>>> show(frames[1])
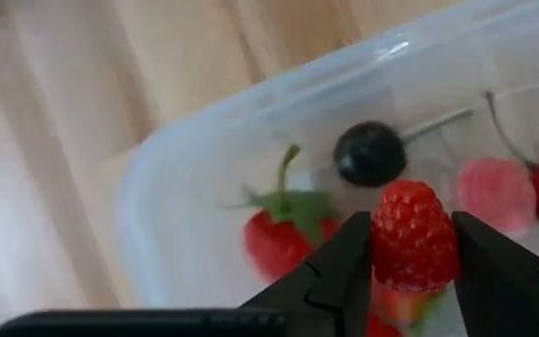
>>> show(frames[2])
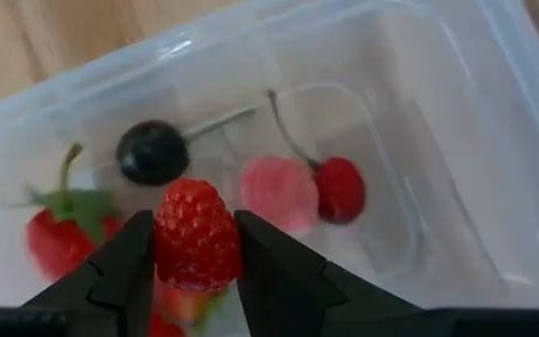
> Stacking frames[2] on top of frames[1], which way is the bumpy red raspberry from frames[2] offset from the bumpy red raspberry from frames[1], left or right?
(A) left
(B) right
A
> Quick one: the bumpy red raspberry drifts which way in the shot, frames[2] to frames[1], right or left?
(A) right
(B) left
A
